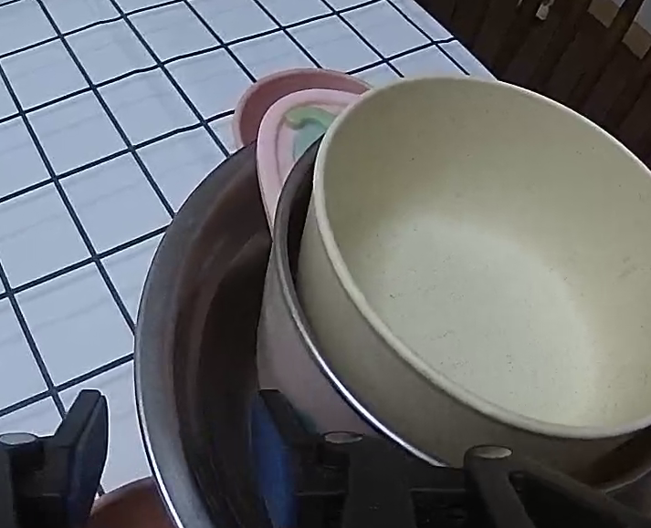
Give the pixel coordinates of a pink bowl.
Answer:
(285, 129)

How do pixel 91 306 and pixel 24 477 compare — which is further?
pixel 91 306

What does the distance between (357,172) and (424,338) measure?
0.150 ft

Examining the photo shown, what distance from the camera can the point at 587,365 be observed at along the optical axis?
0.179 metres

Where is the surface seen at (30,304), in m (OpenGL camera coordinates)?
(-0.116, -0.017, -0.252)

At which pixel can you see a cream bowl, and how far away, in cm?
(508, 264), 19.5 cm

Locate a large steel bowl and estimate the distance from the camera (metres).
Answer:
[180,364], 0.154 metres

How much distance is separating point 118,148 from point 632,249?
0.741ft

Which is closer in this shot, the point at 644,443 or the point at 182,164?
the point at 644,443

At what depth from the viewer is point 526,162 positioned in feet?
0.636

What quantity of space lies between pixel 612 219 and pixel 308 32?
24.0cm

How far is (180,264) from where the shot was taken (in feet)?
0.555

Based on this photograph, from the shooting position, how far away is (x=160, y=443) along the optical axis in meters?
0.141

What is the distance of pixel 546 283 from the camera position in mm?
193

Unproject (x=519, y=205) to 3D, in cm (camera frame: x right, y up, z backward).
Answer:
(5.8, 1.7, -19.7)

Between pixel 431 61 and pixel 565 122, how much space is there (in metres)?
0.205

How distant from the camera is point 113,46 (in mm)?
340

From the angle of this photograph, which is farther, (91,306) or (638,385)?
(91,306)

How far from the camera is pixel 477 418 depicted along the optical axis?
0.121 metres

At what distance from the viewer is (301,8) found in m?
0.385
